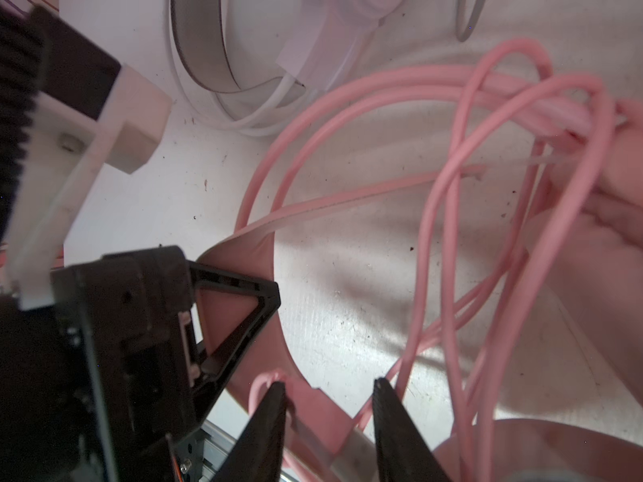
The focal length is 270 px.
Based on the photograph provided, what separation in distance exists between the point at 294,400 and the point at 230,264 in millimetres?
70

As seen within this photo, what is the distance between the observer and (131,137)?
0.108 metres

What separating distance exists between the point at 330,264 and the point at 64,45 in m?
0.170

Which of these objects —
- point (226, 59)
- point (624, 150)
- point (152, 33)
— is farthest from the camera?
point (152, 33)

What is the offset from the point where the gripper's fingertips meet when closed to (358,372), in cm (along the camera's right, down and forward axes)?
(2.7, 4.4, 11.1)

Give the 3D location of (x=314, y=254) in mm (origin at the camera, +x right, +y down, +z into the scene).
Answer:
(-6, 10, 218)

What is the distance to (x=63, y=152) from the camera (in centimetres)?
9.2

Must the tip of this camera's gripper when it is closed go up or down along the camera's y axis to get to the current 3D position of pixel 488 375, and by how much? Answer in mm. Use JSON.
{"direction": "up", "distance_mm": 22}

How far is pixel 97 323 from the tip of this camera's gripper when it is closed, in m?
0.070

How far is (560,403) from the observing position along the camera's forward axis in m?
0.147

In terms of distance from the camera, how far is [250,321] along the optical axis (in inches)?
5.93

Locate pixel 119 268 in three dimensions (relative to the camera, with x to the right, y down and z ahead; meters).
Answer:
(-0.052, 0.007, 0.072)

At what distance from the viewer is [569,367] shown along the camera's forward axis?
0.143 m

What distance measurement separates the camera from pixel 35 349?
7.6 cm

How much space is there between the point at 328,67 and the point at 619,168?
0.148 meters

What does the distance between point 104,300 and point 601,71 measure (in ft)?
0.731

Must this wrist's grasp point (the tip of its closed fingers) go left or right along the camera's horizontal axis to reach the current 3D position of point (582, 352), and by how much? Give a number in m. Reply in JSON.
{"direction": "right", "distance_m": 0.138}

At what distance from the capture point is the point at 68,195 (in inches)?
3.31

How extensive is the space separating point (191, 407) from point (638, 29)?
0.250 metres

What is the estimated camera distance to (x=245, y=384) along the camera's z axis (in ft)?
0.445

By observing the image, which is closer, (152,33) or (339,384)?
(339,384)

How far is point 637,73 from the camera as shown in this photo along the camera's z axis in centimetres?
12.4

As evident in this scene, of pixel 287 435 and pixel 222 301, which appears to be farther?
pixel 222 301

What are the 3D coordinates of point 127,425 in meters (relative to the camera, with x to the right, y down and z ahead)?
(-0.048, 0.044, 0.070)

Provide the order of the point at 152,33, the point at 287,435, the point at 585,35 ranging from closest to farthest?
1. the point at 287,435
2. the point at 585,35
3. the point at 152,33

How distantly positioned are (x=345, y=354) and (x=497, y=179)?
0.154 metres

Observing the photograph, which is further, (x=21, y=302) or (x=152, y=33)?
(x=152, y=33)
